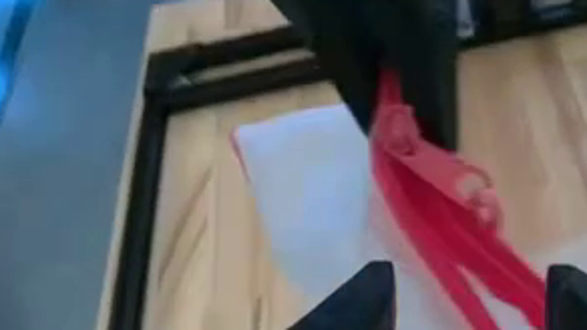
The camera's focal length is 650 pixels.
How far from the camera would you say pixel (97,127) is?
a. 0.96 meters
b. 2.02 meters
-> b. 2.02 meters
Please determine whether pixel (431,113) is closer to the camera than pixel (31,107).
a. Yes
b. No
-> a. Yes
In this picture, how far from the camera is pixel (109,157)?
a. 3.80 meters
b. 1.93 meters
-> b. 1.93 meters
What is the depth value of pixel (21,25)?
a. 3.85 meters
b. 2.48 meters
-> b. 2.48 meters
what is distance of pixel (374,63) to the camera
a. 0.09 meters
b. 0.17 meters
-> b. 0.17 meters
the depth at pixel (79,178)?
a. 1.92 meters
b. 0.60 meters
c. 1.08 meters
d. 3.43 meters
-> a. 1.92 meters
